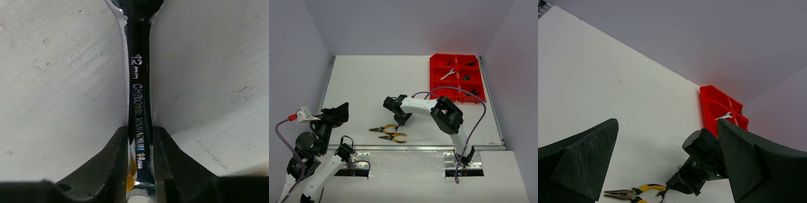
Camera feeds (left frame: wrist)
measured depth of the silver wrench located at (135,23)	10.9 centimeters
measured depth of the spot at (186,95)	13.3 centimeters
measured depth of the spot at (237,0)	10.6 centimeters
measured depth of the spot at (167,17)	11.1 centimeters
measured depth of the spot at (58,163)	16.5 centimeters
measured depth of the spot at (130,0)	10.4 centimeters
